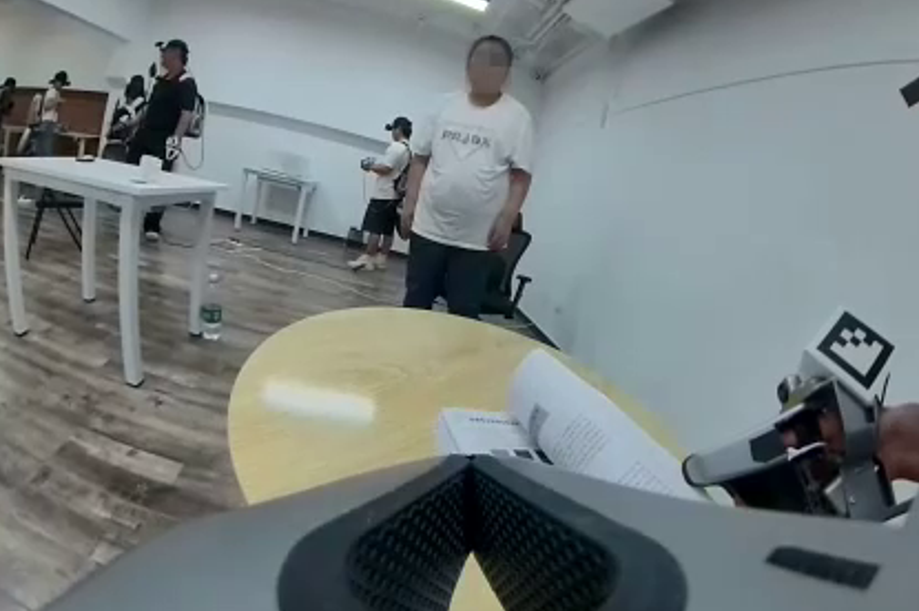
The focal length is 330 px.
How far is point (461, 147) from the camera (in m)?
1.380
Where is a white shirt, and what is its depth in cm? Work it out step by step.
Position in the image: (479, 171)
Edges: (467, 249), (474, 105)
Span in pixels = sqrt((474 - 467)**2 + (249 - 105)**2) = 144 px
Physical span ~ 65.8 cm
Depth = focal length * physical span / span in pixels = 330 * 65.8 / 144 = 150.8 cm
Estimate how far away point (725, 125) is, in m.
1.494
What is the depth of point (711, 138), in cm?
158.4
